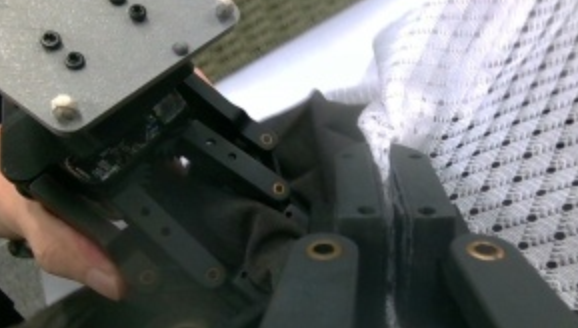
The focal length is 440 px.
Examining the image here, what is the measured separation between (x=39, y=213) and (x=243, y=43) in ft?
0.74

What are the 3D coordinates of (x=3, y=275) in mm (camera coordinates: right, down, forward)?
(-812, 317, 1351)

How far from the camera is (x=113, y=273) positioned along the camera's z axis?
0.17m

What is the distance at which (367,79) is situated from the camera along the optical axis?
31.0cm

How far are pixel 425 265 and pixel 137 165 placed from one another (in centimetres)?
12.2

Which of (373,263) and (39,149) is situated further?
(39,149)

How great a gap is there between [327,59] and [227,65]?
82 millimetres

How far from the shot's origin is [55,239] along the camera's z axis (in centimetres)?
16.8

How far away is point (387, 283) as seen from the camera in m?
0.08

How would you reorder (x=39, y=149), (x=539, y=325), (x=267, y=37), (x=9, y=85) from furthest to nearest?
(x=267, y=37) → (x=39, y=149) → (x=9, y=85) → (x=539, y=325)

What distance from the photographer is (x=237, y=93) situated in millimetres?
348

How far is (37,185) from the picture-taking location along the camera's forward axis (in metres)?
0.15

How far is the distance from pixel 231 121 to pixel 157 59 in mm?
69

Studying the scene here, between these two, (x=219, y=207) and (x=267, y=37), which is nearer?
(x=219, y=207)

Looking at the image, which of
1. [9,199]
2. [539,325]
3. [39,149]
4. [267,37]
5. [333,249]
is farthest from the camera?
[267,37]

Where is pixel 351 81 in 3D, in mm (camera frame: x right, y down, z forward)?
(46, -61, 314)

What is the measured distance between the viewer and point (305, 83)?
0.33 metres

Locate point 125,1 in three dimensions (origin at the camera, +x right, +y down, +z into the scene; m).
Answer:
(-0.043, -0.044, 0.121)

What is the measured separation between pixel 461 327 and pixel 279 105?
0.27 m

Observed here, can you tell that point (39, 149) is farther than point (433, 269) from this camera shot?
Yes

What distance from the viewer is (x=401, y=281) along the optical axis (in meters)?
0.08

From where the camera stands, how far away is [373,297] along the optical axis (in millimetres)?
77
